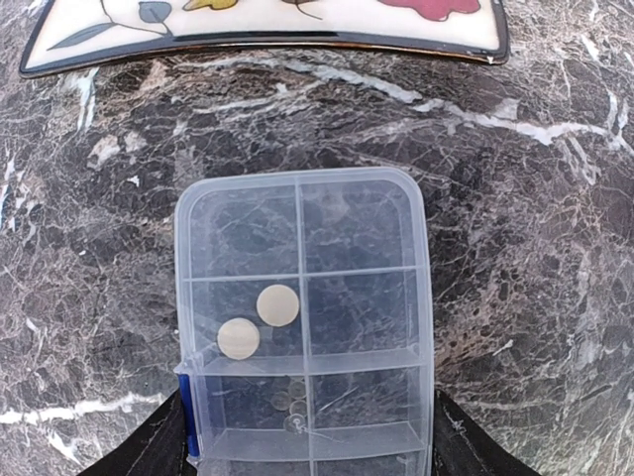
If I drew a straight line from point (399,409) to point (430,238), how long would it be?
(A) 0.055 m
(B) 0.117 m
(A)
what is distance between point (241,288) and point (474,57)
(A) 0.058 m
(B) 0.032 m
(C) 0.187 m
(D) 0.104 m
(D)
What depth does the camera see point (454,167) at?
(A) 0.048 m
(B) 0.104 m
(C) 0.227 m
(B)
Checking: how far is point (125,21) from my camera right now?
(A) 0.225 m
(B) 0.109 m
(B)
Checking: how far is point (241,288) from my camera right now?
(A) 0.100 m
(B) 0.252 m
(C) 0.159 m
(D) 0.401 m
(A)
